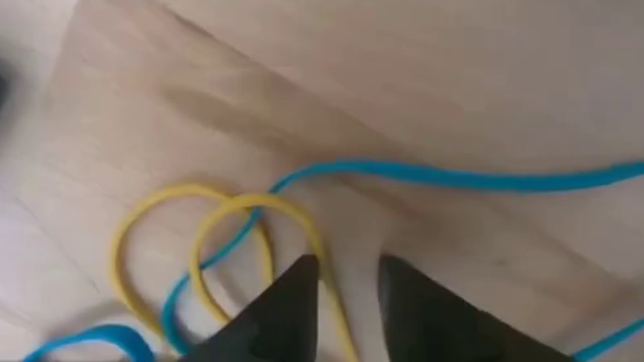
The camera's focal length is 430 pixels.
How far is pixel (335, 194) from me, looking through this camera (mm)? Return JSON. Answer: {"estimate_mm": 101}
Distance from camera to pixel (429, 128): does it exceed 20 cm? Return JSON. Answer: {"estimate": false}
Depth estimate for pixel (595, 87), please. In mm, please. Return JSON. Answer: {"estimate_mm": 91}
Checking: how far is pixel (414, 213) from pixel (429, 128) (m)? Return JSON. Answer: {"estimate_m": 0.020}
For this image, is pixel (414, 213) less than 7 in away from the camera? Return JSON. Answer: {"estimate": true}
